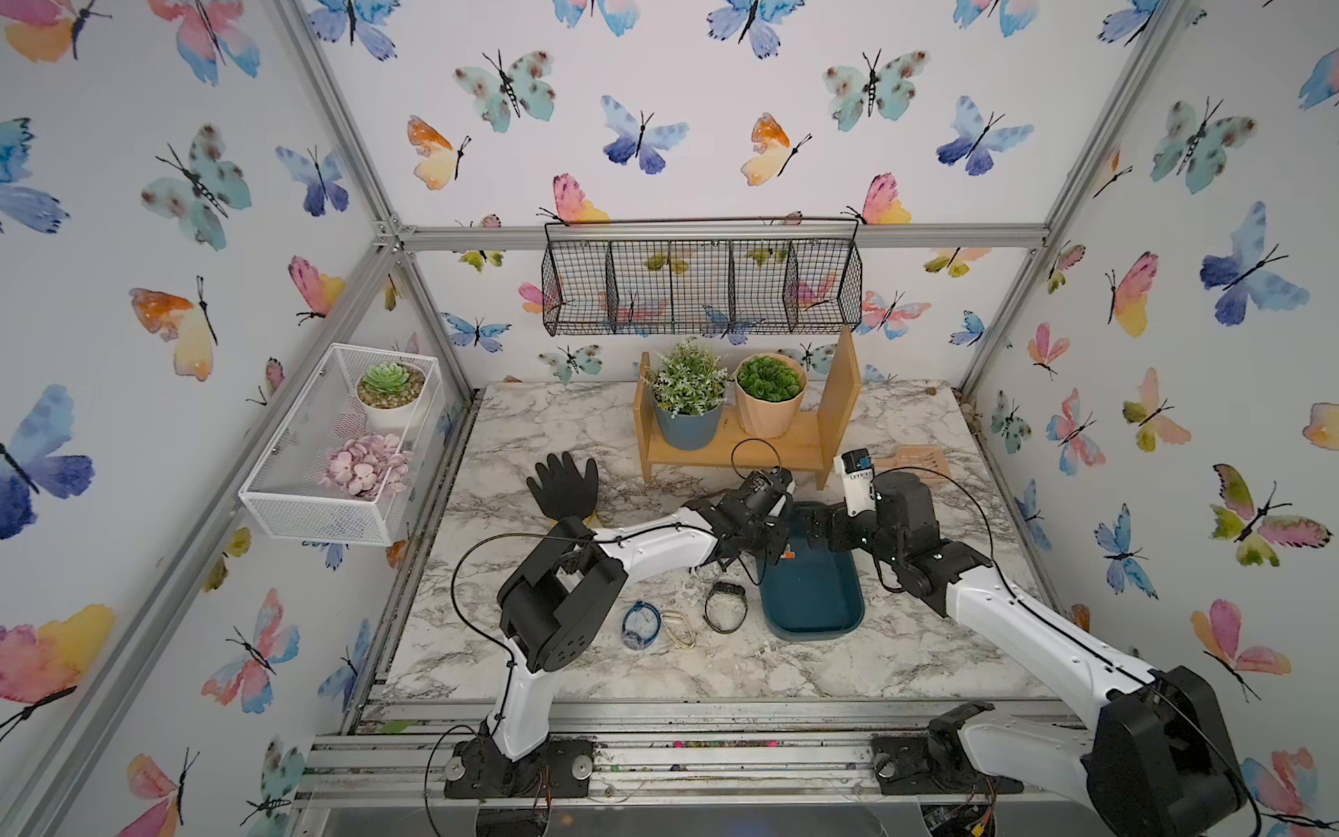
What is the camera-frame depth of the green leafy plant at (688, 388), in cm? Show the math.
Real span ~ 13.3 cm
Edges: (651, 388), (724, 388)
Span in pixels = 724 - 651 = 73 px
Focal length ~ 530 px
Distance from the camera = focal length * real span / span in pixels = 530 * 13.3 / 73 = 96.6 cm
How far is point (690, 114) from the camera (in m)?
0.825
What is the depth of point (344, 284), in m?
0.850
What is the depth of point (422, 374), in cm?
75.6
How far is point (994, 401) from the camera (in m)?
1.167
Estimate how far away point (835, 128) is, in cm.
84.3
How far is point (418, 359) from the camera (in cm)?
76.9
